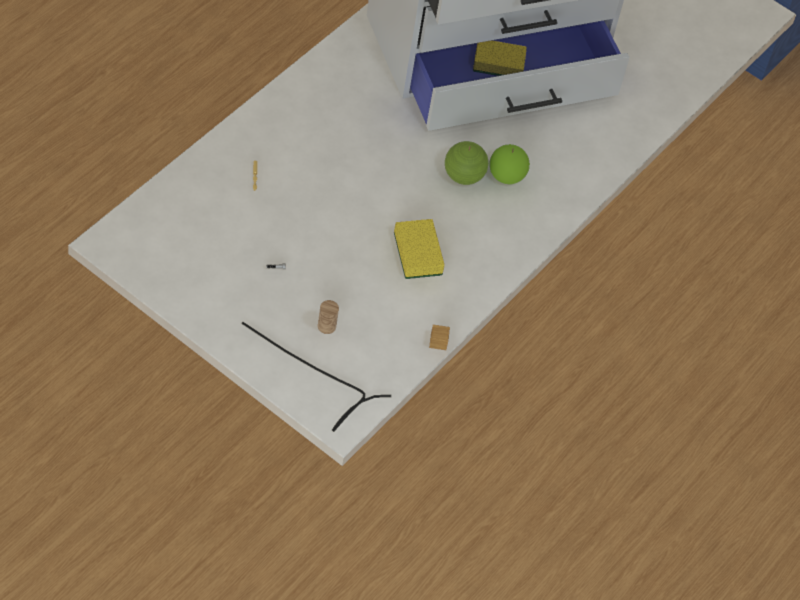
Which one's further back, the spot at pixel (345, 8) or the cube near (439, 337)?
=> Of the spot at pixel (345, 8) and the cube near (439, 337), the more remote from the camera is the spot at pixel (345, 8).
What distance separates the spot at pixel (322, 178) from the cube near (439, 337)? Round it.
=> The distance of the spot at pixel (322, 178) from the cube near (439, 337) is about 0.4 m.
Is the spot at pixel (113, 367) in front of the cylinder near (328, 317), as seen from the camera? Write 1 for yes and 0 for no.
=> 0
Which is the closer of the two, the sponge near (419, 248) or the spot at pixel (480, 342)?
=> Measured from the camera, the closer of the sponge near (419, 248) and the spot at pixel (480, 342) is the sponge near (419, 248).
